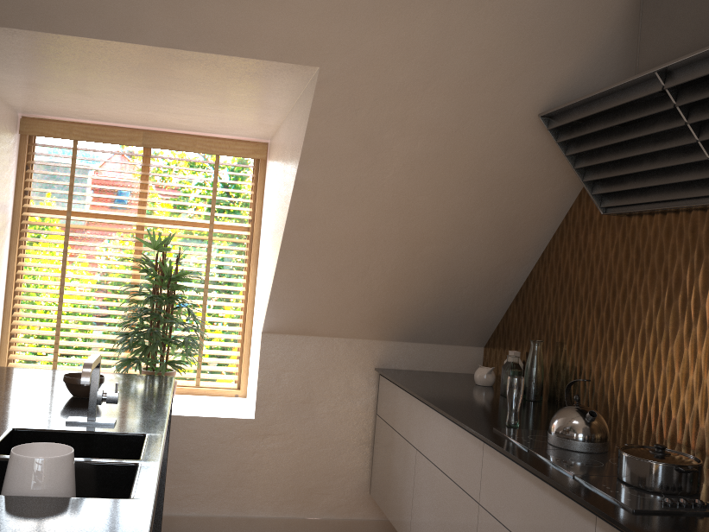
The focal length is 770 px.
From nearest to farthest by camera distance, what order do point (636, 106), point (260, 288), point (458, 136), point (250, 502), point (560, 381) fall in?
point (636, 106) → point (458, 136) → point (560, 381) → point (250, 502) → point (260, 288)

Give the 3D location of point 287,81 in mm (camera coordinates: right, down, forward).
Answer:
(-271, -743, 3051)

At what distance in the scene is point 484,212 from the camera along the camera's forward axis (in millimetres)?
3472

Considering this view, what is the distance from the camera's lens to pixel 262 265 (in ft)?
14.3

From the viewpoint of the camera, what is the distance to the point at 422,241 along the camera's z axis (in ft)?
11.8

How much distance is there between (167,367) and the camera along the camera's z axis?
14.9 feet

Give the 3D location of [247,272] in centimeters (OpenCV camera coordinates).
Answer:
(-66, 4, 472)

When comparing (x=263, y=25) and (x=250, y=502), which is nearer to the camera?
(x=263, y=25)

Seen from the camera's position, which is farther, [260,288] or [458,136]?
[260,288]

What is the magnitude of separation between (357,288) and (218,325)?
4.09 ft

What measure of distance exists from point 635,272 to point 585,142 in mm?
531

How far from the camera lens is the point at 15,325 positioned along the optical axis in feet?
14.2

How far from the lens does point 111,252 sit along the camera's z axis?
15.0 ft

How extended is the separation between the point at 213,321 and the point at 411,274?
4.60 ft

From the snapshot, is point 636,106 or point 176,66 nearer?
point 636,106

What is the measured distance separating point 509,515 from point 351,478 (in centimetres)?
185

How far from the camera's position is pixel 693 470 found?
2.06m

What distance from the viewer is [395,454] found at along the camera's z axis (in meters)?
3.78

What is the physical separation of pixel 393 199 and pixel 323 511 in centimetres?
185

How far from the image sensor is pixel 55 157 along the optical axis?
14.8 feet

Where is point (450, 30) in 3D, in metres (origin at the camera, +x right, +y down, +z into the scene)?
(0.34, -0.84, 2.70)

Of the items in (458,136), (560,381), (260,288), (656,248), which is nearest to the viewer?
(656,248)

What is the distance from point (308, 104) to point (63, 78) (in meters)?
1.15
